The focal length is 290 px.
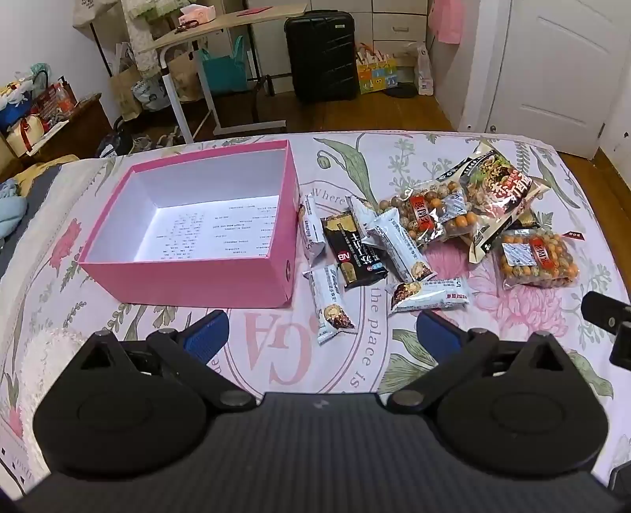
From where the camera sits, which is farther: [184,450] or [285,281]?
[285,281]

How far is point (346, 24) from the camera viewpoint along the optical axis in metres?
1.192

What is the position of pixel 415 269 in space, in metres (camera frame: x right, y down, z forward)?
(0.117, 0.031, 0.344)

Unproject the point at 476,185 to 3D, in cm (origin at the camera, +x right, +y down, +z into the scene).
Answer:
(22.4, -8.4, 37.1)

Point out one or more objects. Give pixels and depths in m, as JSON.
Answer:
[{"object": "rolling side table", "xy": [220, 24], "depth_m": 0.745}, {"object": "open pink box", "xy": [189, 276], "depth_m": 0.307}, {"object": "black suitcase", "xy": [319, 55], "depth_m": 1.338}, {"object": "black packet", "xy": [355, 252], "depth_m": 0.384}, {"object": "large noodle bag", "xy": [497, 189], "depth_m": 0.348}]

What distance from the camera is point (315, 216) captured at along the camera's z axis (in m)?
0.407

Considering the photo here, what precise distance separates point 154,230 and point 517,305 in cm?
58.8

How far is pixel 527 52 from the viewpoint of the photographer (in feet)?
2.813

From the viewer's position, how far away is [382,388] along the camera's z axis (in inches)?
11.27

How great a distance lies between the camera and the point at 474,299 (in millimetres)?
338

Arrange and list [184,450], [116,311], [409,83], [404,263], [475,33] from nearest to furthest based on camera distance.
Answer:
[184,450] → [404,263] → [116,311] → [475,33] → [409,83]

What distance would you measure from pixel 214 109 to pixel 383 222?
4.224 feet

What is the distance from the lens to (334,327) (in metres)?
0.324

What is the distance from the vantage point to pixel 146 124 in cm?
155.5

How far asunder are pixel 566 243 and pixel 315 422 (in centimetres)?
50.8

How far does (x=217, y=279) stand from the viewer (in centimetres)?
31.0

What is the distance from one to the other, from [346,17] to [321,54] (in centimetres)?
25.7

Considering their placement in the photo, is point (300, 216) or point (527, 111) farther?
point (527, 111)
